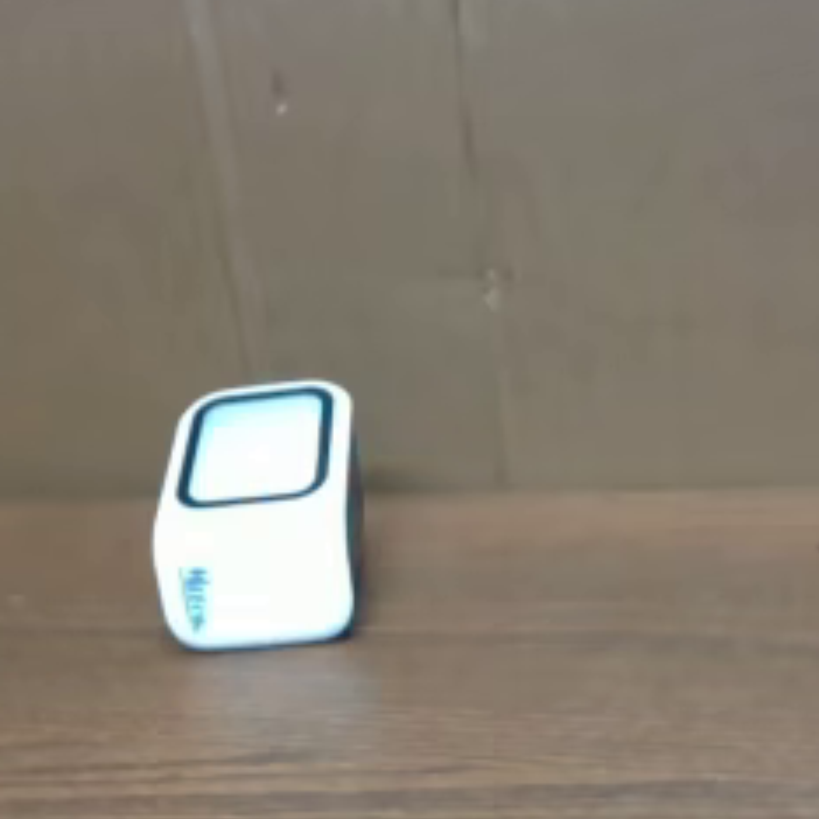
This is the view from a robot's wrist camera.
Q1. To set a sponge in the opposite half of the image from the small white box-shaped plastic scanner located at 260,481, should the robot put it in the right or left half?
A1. Right

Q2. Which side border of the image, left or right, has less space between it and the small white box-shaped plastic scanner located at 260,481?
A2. Left

